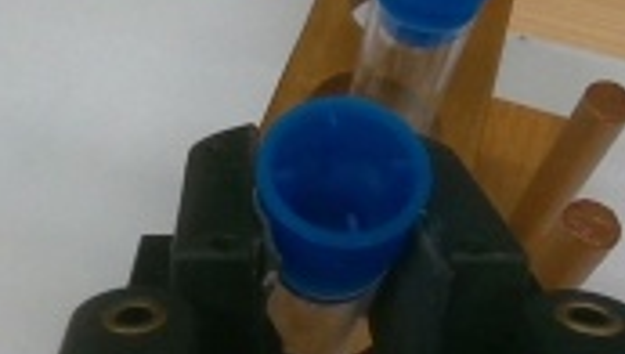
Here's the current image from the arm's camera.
please estimate depth for the blue-capped tube at x=341, y=196
In cm, please. Number only.
8.9
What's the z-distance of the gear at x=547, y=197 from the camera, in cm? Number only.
can't see any gear
